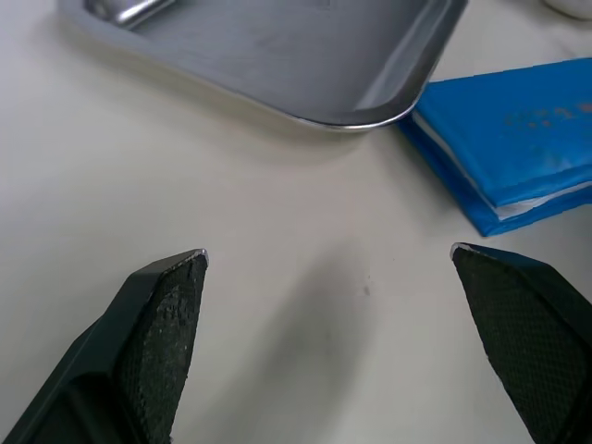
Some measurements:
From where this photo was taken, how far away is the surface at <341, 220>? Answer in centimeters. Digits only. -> 16.0
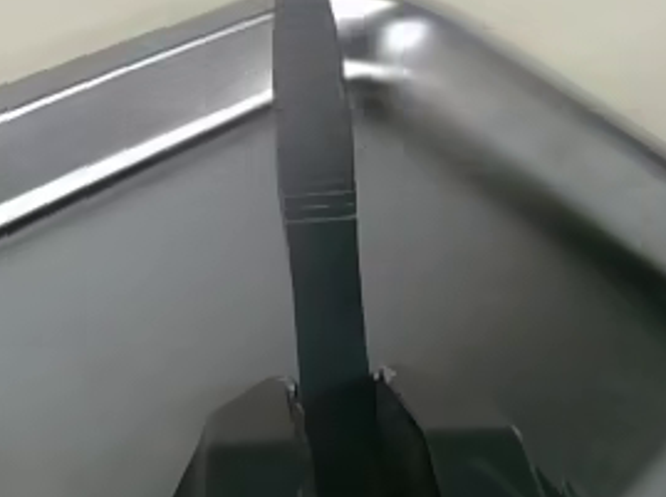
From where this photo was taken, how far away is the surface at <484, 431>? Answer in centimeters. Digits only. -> 7.9
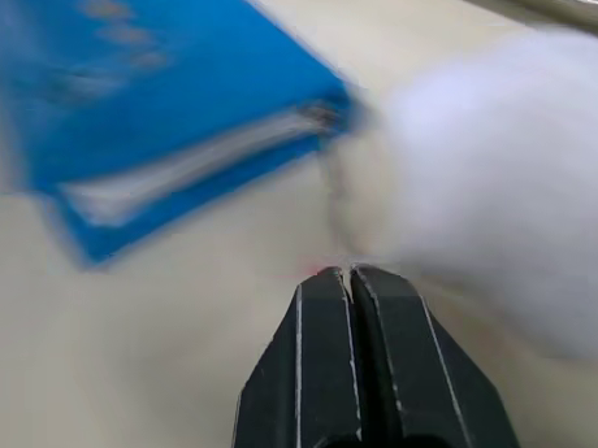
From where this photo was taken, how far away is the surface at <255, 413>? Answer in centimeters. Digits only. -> 6.0
